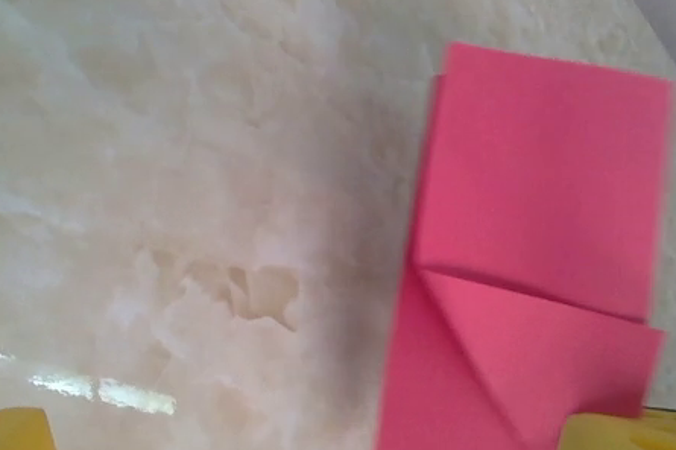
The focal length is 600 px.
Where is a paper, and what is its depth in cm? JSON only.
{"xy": [521, 332], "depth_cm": 21.1}
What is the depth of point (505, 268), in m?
0.217
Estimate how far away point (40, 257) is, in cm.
20.5
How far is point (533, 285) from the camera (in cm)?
21.5
